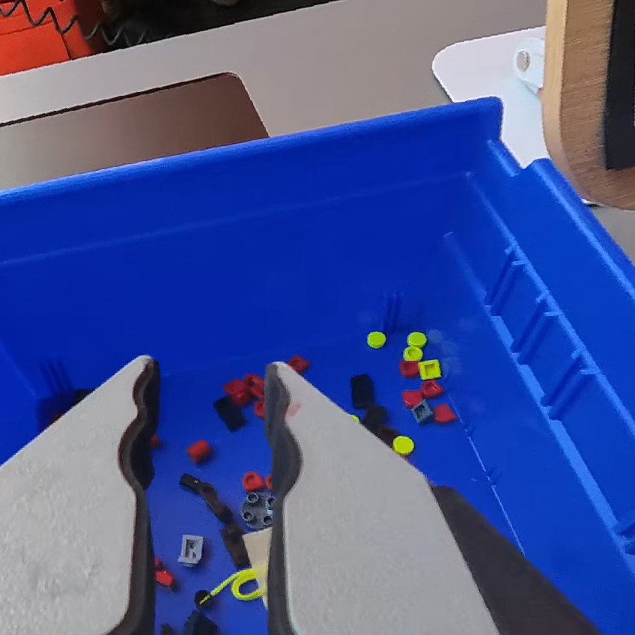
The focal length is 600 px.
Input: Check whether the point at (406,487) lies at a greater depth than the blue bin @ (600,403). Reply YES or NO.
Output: NO
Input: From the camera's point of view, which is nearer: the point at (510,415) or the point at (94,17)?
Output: the point at (510,415)
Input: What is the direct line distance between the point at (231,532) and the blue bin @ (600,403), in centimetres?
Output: 13.1cm
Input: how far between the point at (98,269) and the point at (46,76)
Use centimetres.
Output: 29.1cm
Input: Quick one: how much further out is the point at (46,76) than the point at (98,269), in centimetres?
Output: 21.9cm
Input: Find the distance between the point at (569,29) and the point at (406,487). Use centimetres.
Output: 20.1cm
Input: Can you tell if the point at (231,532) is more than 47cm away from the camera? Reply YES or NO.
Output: NO
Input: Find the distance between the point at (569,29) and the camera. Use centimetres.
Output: 24.2cm
